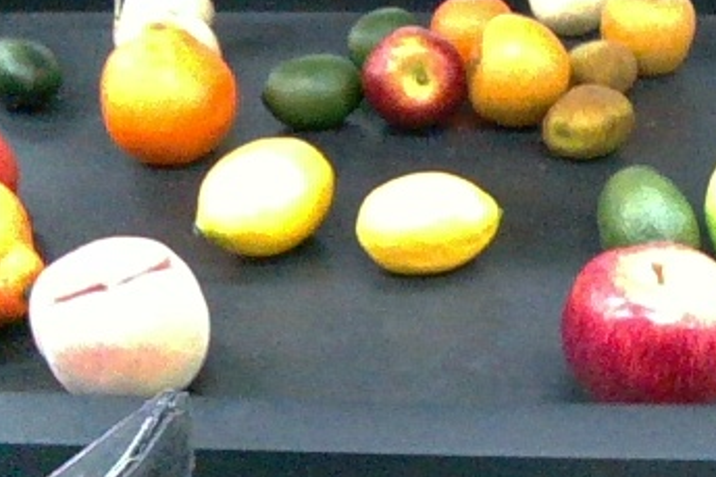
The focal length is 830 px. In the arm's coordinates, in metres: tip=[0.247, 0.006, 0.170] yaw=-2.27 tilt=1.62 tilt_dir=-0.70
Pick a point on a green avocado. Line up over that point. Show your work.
Green avocado: at (644, 207)
Spot straight below the gripper: below the picture
Offset right in the picture ≈ 0.084 m
Offset up in the picture ≈ 0.354 m
Picture right, in the arm's axes = (cos(yaw), sin(yaw)) = (cos(-2.27), sin(-2.27)) = (-0.644, -0.765)
Picture up, in the arm's axes = (-sin(yaw), cos(yaw)) = (0.765, -0.644)
Move = offset right × picture right + offset up × picture up = 0.084 × (-0.644, -0.765) + 0.354 × (0.765, -0.644) = (0.217, -0.292) m
Target = tip + move = (0.247, 0.006) + (0.217, -0.292) = (0.464, -0.286) m
Length of the move = √(0.217² + (-0.292)²) = 0.364 m
Lined up before moving (within 0.02 m)? 0.364 ≥ 0.02, so no
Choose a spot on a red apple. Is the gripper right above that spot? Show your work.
Red apple: at (656, 317)
Spot straight below the gripper: below the picture
Offset right in the picture ≈ 0.064 m
Offset up in the picture ≈ 0.217 m
Picture right, in the arm's axes = (cos(yaw), sin(yaw)) = (cos(-2.27), sin(-2.27)) = (-0.644, -0.765)
Picture up, in the arm's axes = (-sin(yaw), cos(yaw)) = (0.765, -0.644)
Move = offset right × picture right + offset up × picture up = 0.064 × (-0.644, -0.765) + 0.217 × (0.765, -0.644) = (0.125, -0.189) m
Target = tip + move = (0.247, 0.006) + (0.125, -0.189) = (0.372, -0.183) m
Length of the move = √(0.125² + (-0.189)²) = 0.227 m
Lined up (within 0.02 m)? 0.227 ≥ 0.02, so no
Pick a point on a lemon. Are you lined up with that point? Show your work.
Lemon: at (429, 219)
Spot straight below the gripper: below the picture
Offset right in the picture ≈ -0.040 m
Offset up in the picture ≈ 0.351 m
Picture right, in the arm's axes = (cos(yaw), sin(yaw)) = (cos(-2.27), sin(-2.27)) = (-0.644, -0.765)
Picture up, in the arm's axes = (-sin(yaw), cos(yaw)) = (0.765, -0.644)
Move = offset right × picture right + offset up × picture up = -0.040 × (-0.644, -0.765) + 0.351 × (0.765, -0.644) = (0.294, -0.195) m
Target = tip + move = (0.247, 0.006) + (0.294, -0.195) = (0.541, -0.189) m
Length of the move = √(0.294² + (-0.195)²) = 0.353 m
Lined up (within 0.02 m)? 0.353 ≥ 0.02, so no
